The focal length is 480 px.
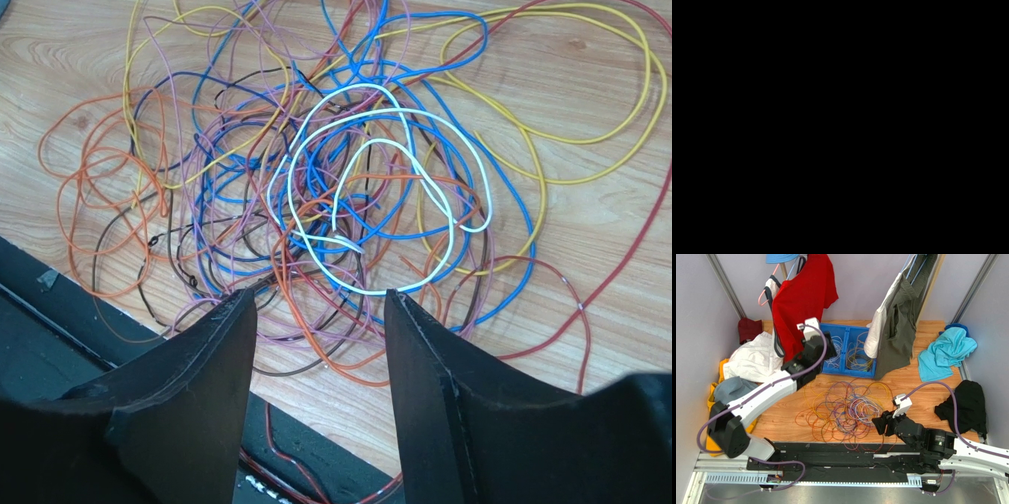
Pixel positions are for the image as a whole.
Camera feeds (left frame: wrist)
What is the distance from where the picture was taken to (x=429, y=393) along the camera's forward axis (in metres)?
0.086

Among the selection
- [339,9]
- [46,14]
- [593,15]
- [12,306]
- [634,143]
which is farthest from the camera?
[46,14]

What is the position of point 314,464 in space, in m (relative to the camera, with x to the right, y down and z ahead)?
(-0.012, 0.120, 0.271)

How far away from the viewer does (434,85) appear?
0.299m

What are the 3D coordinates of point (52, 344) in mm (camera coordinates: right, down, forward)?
(-206, 67, 341)

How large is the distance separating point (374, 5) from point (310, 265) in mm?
187

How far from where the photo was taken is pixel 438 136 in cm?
27.3

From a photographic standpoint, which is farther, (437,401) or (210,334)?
(210,334)

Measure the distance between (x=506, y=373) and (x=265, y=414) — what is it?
0.230m

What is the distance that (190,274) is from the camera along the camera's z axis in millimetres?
313

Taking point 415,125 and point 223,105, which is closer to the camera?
point 415,125

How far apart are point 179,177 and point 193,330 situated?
0.853 ft

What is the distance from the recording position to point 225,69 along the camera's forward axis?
35.9 cm

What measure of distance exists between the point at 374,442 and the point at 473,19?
10.26 inches

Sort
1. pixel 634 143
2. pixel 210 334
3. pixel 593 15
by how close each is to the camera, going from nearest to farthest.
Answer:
pixel 210 334, pixel 634 143, pixel 593 15

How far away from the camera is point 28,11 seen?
468 millimetres

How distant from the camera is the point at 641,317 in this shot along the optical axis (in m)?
0.231

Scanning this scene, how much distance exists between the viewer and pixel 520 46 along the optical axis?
28.8cm

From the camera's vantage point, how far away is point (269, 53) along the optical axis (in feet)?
1.148

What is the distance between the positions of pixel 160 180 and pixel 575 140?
27.2 centimetres

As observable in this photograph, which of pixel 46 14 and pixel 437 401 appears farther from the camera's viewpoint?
pixel 46 14

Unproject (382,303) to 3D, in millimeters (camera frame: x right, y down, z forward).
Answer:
(26, 29, 271)

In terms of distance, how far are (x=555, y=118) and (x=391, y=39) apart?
0.389 feet
